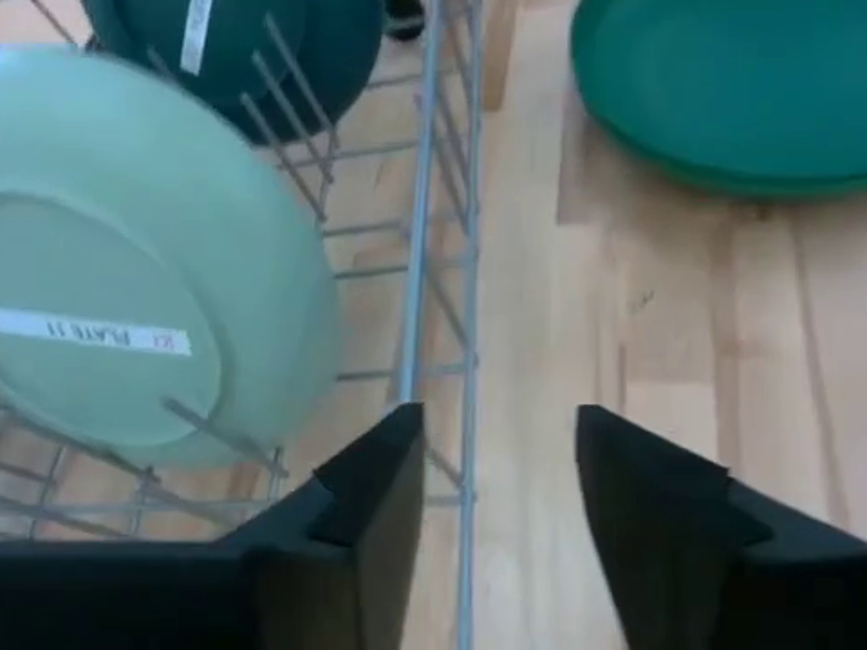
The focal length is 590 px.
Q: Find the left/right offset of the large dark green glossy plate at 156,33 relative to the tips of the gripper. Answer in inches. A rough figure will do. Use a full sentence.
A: To be in line with the large dark green glossy plate at 156,33, the fingertips should slide 7 in left.
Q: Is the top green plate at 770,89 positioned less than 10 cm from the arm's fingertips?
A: nope
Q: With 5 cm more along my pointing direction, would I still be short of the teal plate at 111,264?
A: yep
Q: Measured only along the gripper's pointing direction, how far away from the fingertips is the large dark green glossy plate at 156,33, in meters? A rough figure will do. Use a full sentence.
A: The remaining forward travel before the fingers are even with the large dark green glossy plate at 156,33 is 0.29 m.
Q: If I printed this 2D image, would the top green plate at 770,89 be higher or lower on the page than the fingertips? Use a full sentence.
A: In the 2D image, the top green plate at 770,89 appears higher than the fingertips.
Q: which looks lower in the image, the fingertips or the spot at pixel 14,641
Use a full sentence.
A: The spot at pixel 14,641 is lower in the image.
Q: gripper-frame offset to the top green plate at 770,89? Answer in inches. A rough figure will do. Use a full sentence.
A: Using the gripper's own axes, the move from the fingertips to the top green plate at 770,89 is 8 in right, 3 in up and 12 in forward.
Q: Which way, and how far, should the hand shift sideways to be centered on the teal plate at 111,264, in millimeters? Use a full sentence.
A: The arm's lateral step to align the jaws with the teal plate at 111,264 is 129 mm left.
